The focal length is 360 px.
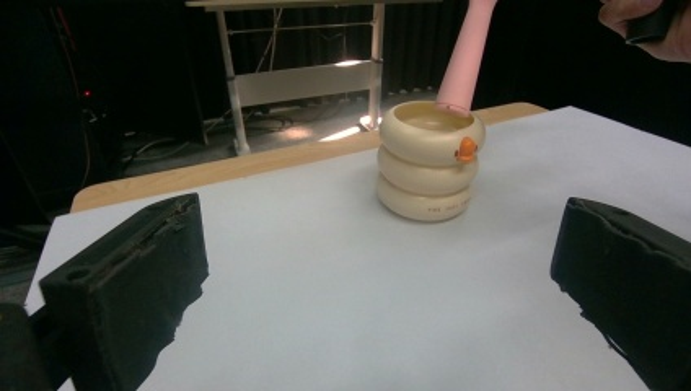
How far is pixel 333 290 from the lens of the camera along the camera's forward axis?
0.939 feet

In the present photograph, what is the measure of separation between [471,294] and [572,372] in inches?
3.17

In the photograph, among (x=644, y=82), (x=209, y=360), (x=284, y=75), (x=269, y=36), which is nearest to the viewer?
(x=209, y=360)

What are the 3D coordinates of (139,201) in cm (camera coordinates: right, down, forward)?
(-22.9, 0.6, 39.1)

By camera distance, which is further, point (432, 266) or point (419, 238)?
point (419, 238)

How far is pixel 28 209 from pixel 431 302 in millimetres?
1357

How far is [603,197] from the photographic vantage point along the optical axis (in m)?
0.399

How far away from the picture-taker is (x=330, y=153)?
51.0 cm

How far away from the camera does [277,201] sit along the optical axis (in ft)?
1.284

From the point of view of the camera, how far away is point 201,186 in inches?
16.38

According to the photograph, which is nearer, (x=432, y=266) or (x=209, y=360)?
(x=209, y=360)

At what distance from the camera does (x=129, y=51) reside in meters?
1.578

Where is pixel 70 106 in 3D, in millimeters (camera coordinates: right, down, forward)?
(-871, -282, 1111)

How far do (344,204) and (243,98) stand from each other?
1487 mm

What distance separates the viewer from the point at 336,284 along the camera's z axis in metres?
0.292

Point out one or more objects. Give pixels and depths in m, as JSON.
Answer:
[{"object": "small orange knob", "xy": [466, 149], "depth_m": 0.306}, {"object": "glossy holder", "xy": [429, 163], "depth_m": 0.319}, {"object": "pink handle", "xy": [466, 52], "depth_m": 0.300}]

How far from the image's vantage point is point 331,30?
76.32 inches

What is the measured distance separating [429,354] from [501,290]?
3.51 inches
